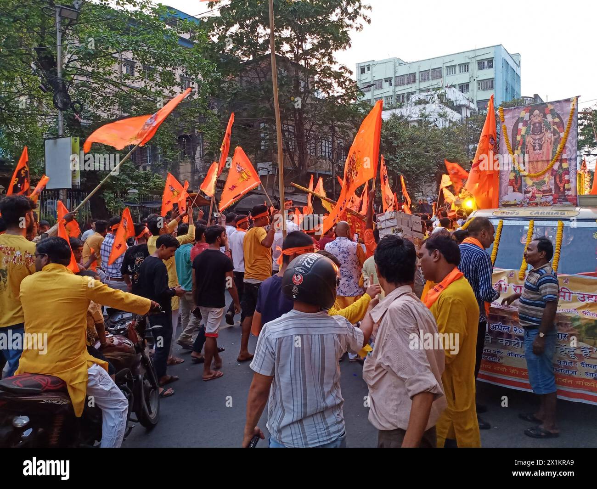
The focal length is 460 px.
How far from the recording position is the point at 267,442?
13.5 ft

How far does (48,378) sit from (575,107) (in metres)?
5.79

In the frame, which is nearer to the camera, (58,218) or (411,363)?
(411,363)

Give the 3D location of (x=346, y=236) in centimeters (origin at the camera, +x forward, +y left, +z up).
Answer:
(645, -68, 11)

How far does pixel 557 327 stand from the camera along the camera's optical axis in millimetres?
4285

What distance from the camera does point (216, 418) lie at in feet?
15.2

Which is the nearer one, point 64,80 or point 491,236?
point 491,236

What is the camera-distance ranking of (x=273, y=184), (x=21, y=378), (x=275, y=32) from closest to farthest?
(x=21, y=378)
(x=275, y=32)
(x=273, y=184)

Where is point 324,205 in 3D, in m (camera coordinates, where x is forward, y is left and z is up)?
(10.61, -0.60, 0.91)

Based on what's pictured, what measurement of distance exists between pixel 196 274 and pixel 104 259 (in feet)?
7.28

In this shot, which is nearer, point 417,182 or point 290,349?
point 290,349

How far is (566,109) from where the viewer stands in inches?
205

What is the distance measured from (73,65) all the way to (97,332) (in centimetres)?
1458

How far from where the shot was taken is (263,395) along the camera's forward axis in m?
2.14

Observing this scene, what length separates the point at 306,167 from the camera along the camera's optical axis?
909 inches

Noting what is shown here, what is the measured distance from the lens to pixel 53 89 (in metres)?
13.5

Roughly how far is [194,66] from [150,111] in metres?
2.08

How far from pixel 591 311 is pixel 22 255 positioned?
5.18 meters

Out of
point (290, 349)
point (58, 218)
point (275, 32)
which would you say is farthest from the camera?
point (275, 32)

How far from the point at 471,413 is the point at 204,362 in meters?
3.58

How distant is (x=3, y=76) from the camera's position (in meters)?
13.4

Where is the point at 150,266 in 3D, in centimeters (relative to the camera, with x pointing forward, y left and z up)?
(529, 171, -26)

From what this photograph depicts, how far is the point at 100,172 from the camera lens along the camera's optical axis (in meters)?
15.6
